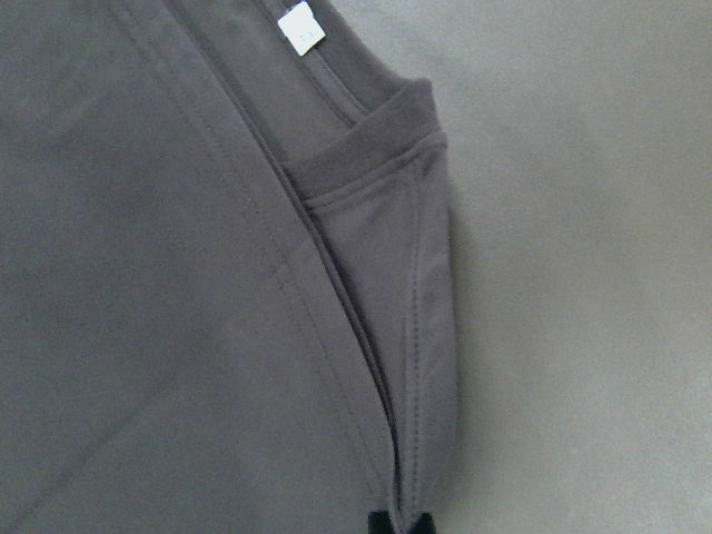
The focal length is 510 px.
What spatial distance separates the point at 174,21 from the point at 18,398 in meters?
0.187

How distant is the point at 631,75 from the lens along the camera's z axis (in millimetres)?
187

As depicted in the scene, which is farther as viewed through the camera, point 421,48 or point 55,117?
point 55,117

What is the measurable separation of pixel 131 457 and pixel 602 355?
20.3cm

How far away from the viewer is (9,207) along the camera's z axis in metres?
0.244

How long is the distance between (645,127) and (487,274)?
7.8 cm

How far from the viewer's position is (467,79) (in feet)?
0.641

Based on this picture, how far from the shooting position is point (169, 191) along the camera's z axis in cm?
23.2

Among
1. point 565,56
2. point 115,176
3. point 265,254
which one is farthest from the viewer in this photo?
point 115,176

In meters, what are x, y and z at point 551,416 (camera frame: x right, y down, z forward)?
(0.074, 0.058, 0.196)

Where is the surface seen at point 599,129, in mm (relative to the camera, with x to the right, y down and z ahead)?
(89, -50, 189)

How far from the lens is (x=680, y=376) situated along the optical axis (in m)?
0.189

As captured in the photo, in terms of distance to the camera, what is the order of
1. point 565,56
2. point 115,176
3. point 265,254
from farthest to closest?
point 115,176
point 265,254
point 565,56

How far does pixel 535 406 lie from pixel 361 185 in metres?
0.109

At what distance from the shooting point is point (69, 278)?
0.244m

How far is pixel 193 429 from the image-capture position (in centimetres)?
22.4

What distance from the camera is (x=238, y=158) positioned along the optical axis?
0.714 ft

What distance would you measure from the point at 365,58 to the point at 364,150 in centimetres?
3.6

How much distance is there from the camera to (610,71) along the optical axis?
18.8 centimetres

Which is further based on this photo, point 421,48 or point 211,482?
point 211,482

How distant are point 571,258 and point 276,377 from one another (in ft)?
0.412

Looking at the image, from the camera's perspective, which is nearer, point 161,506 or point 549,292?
point 549,292

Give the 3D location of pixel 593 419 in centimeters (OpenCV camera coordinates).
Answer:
(8.9, 5.8, 19.4)
